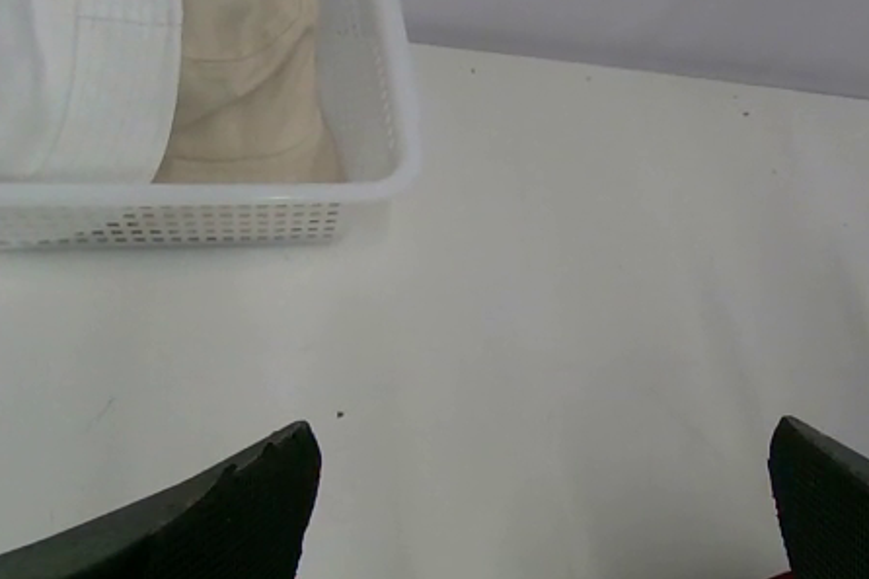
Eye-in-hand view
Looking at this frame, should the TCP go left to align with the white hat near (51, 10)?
yes
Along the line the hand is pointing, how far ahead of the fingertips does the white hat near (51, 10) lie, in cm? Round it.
about 29 centimeters
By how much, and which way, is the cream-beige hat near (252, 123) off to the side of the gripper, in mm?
179 millimeters to the left
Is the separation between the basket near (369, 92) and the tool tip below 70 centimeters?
yes
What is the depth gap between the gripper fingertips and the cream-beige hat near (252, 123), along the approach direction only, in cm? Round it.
about 32 centimeters
